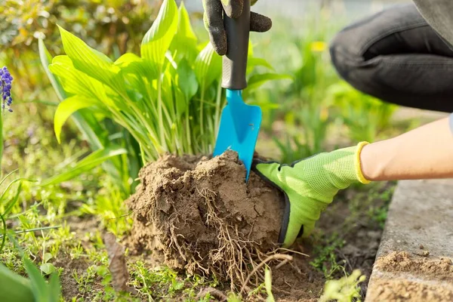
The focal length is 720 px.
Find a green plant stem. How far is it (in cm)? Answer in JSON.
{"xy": [161, 112], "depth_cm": 113.4}
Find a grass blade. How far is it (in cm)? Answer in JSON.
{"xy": [86, 164], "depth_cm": 115.5}
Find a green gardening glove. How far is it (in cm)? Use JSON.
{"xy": [310, 187], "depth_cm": 106.1}
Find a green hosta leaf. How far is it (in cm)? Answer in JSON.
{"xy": [63, 95], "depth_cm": 114.4}
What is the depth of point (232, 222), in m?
1.05
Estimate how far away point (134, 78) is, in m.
1.12
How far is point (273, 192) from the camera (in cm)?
111.1
